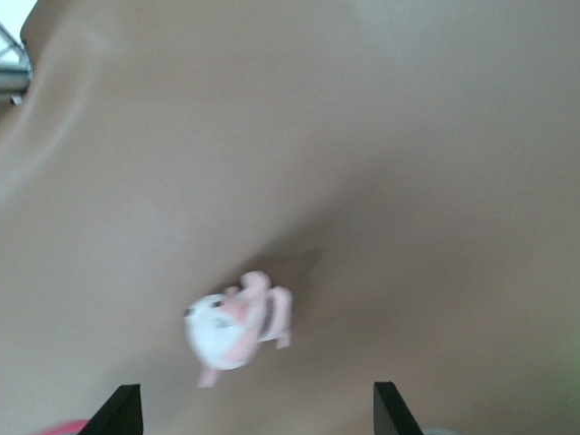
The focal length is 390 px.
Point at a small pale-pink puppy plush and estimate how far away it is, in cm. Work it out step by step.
Position in the image: (228, 324)
Edges: (220, 294), (253, 355)
Span in pixels = √((253 − 220)² + (355 − 294)²) = 69 px
Physical span ≈ 10.1 cm
Depth = focal length × physical span / span in pixels = 390 × 10.1 / 69 = 57.1 cm
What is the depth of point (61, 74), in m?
0.598
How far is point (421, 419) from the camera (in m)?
0.734
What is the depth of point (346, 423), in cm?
77.2
